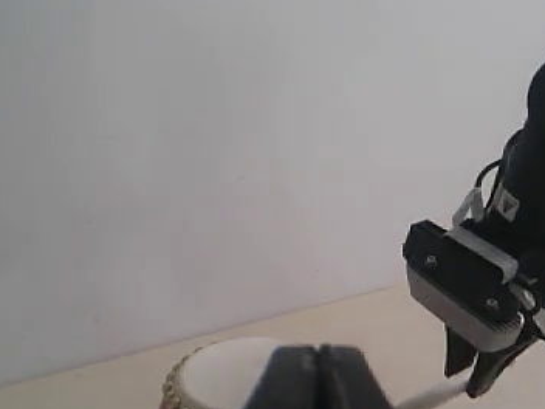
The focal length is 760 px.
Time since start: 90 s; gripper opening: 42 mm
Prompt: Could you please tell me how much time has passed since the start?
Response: 90 s

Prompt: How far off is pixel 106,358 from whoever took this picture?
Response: 750 millimeters

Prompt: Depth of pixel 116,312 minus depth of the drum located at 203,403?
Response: 247 millimeters

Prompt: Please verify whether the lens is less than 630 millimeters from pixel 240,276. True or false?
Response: false

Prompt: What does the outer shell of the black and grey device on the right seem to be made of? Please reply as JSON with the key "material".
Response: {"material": "plastic"}

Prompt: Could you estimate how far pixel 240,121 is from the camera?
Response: 728 millimeters

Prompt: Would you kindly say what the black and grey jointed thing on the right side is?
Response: a robot arm

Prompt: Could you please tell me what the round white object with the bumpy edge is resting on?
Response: a pale tabletop

